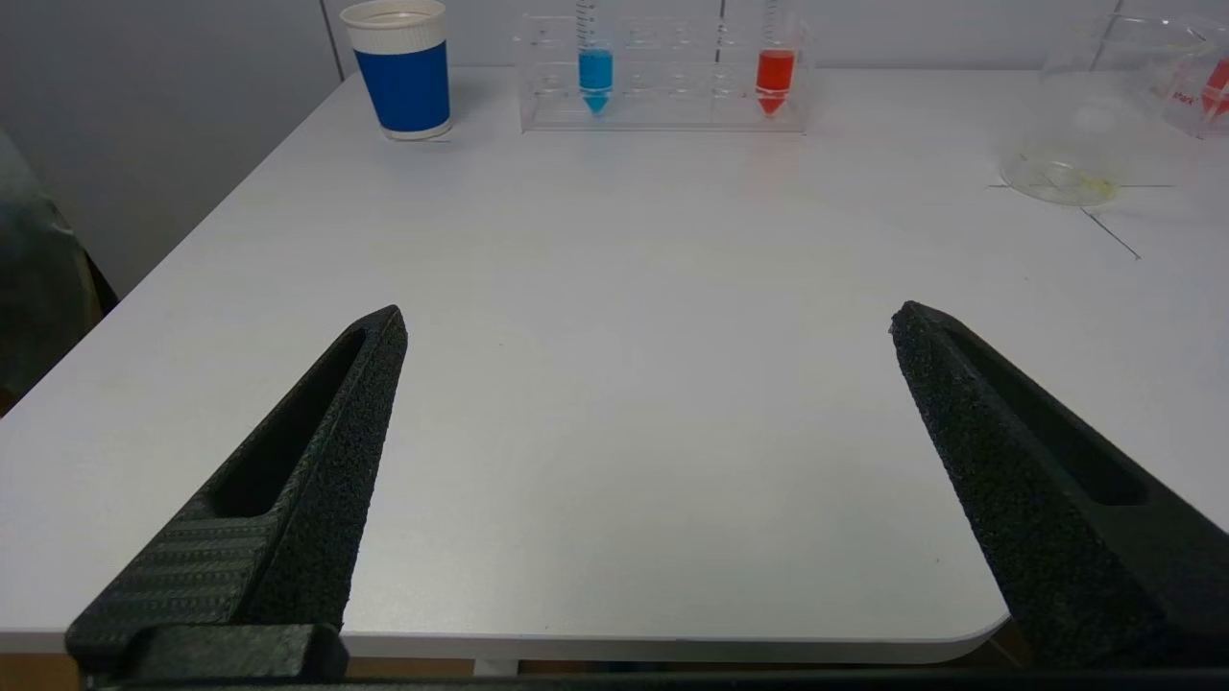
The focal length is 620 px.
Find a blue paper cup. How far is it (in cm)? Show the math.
Pixel: (404, 71)
Endpoints: (360, 72), (448, 66)
Size in pixels = sqrt((448 - 360)^2 + (72 - 66)^2) = 88 px
Real size ≈ 6.6 cm
Depth = focal length * real size / size in pixels = 620 * 6.6 / 88 = 46.5 cm
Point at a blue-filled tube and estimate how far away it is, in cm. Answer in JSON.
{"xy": [594, 80], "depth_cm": 50.1}
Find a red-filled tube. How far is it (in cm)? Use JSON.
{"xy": [774, 80], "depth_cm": 50.5}
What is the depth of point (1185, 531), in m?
0.070
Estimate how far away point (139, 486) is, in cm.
25.6
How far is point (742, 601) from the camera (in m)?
0.216
